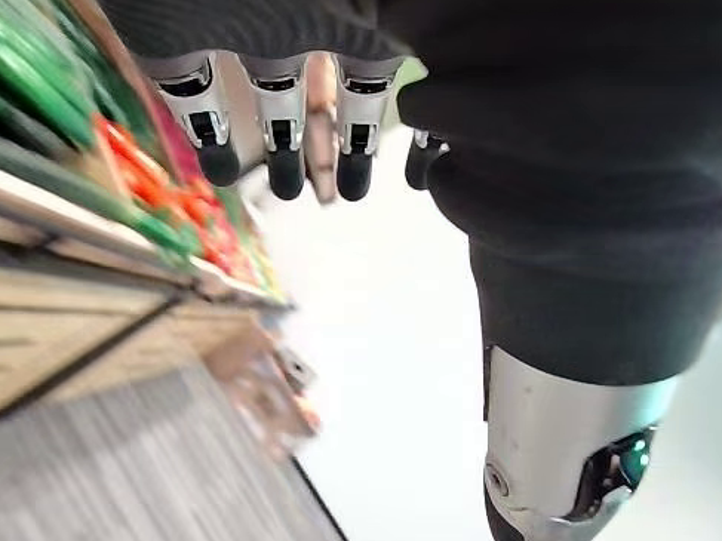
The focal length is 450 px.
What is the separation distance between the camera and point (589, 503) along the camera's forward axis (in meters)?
0.092

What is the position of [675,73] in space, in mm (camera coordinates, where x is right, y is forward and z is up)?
(32, 50, 20)

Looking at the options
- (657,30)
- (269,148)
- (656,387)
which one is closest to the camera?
(657,30)

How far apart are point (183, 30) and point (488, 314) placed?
77 millimetres

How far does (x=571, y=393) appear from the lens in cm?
8.2

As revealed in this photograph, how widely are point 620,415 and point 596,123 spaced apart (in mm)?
54

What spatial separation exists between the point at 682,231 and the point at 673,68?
0.021m

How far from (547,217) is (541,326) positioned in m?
0.023

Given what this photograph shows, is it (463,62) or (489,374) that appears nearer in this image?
(463,62)

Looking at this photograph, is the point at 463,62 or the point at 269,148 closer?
the point at 463,62

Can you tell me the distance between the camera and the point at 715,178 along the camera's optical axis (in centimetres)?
5.6

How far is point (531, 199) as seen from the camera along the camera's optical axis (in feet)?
0.211

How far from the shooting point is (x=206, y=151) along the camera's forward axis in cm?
15.5

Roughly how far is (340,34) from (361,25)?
0.041 feet

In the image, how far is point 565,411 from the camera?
0.276 ft

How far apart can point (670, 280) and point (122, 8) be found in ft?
0.325

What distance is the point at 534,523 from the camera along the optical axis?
99 mm

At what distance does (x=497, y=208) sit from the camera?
2.66 inches

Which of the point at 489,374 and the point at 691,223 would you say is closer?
the point at 691,223

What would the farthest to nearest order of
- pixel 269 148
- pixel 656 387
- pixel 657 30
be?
1. pixel 269 148
2. pixel 656 387
3. pixel 657 30

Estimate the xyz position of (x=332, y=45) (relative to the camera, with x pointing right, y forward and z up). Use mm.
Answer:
(-5, 83, 40)

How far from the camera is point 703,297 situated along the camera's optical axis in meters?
0.068

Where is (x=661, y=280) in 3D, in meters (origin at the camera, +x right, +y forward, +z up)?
(0.042, 0.066, -0.002)
